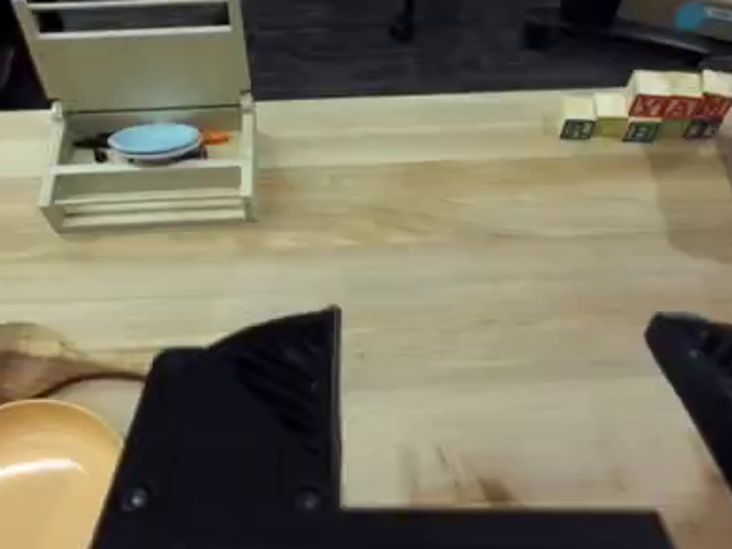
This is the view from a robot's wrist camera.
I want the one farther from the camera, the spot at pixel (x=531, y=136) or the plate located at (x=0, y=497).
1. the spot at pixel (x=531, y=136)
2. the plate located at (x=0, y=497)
1.
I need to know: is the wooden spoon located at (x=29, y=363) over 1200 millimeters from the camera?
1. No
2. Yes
1.
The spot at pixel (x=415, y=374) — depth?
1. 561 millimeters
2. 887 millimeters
1.
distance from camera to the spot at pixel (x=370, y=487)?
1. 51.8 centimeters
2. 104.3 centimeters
1.
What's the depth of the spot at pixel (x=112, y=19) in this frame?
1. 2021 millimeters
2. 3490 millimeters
1.
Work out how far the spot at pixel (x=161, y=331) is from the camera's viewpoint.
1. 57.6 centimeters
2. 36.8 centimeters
1.
